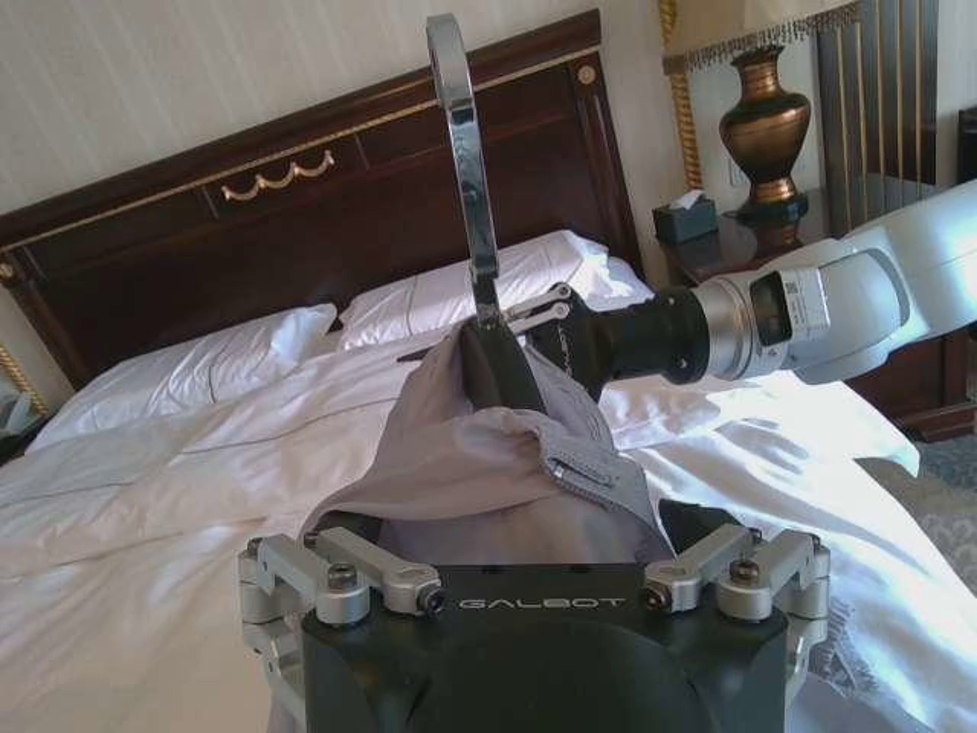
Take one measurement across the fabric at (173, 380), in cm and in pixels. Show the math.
Physical size ≈ 77.1 cm
Edge pixels: (54, 418), (325, 333)
Apparent size = √((325 − 54)² + (418 − 333)²) = 284 px
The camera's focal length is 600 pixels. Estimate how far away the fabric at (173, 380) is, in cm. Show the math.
Distance = focal length × physical size ÷ apparent size = 600 × 77.1 ÷ 284 = 162.9 cm
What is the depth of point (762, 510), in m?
0.66
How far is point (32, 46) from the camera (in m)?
1.66
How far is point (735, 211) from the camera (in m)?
1.70
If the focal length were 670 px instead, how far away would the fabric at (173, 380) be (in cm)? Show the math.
Distance = focal length × physical size ÷ apparent size = 670 × 77.1 ÷ 284 = 181.9 cm
